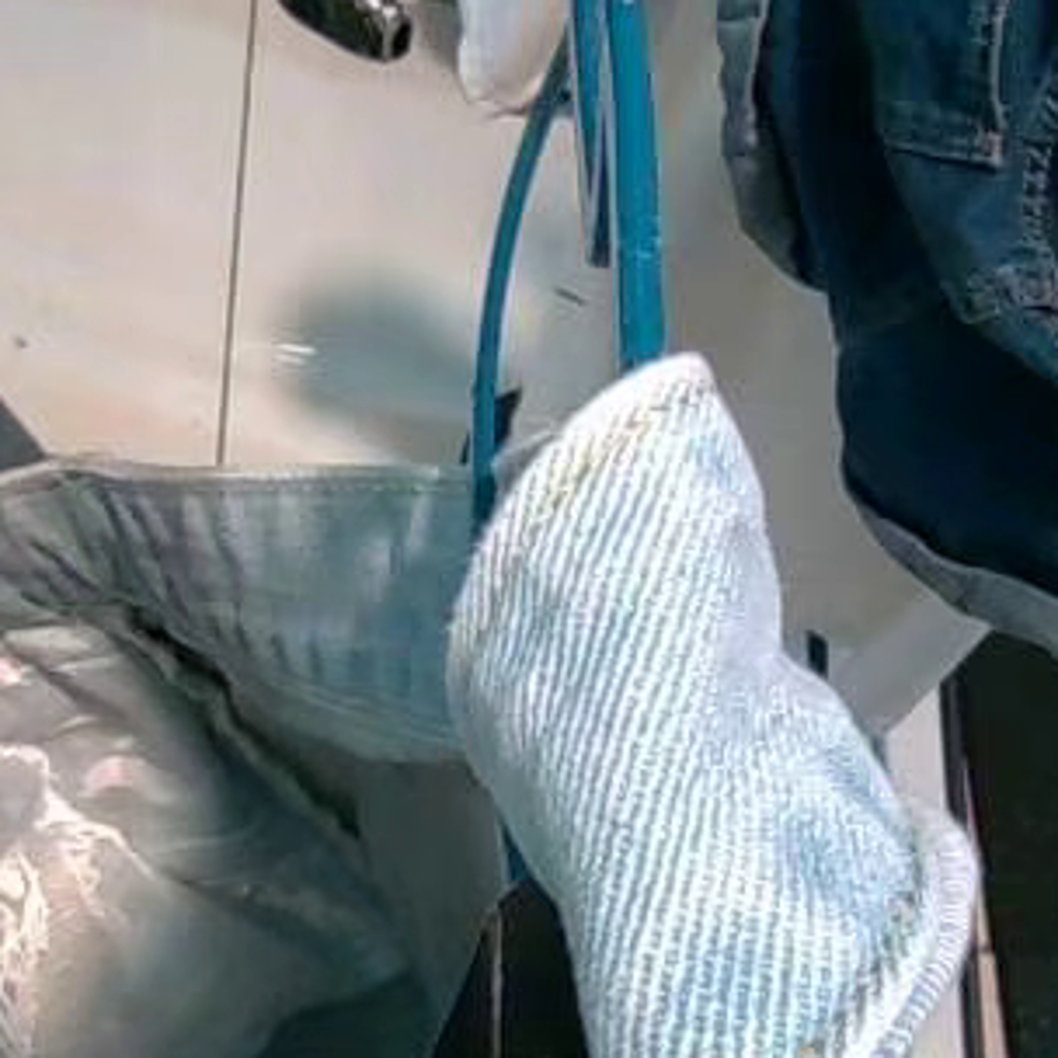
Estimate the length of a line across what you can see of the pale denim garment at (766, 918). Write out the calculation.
Real size ≈ 2.3 cm
Edge pixels: (575, 972), (974, 860)
Apparent size = √((974 − 575)² + (972 − 860)²) = 414 px
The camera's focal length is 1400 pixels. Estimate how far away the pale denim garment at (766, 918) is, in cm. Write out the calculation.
Distance = focal length × real size ÷ apparent size = 1400 × 2.3 ÷ 414 = 7.8 cm
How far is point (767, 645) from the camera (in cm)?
8.4
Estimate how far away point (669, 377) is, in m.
0.09
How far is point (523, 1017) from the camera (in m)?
0.08
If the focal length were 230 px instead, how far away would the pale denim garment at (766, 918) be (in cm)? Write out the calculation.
Distance = focal length × real size ÷ apparent size = 230 × 2.3 ÷ 414 = 1.3 cm
